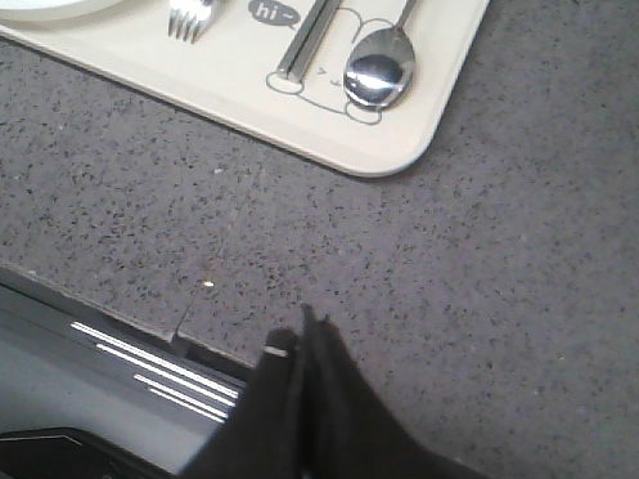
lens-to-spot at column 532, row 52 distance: 0.361m
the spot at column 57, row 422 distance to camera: 1.009m
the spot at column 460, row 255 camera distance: 0.312m
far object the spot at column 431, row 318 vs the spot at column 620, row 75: the spot at column 620, row 75
